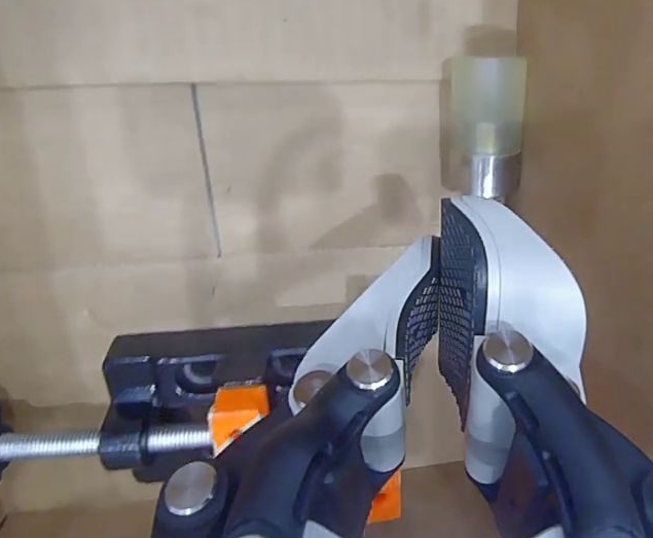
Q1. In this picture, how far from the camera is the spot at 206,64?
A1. 17.0 centimetres

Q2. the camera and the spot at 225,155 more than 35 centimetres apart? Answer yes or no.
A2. No

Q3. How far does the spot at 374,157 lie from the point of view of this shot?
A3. 18.4 centimetres

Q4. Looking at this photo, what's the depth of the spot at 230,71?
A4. 17.1 centimetres

